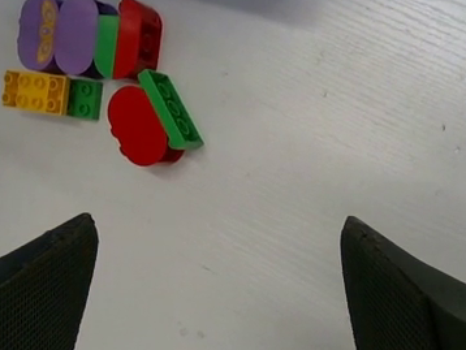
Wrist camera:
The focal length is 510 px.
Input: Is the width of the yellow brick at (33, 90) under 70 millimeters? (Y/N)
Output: Y
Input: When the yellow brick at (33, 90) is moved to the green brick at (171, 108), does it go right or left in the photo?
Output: right
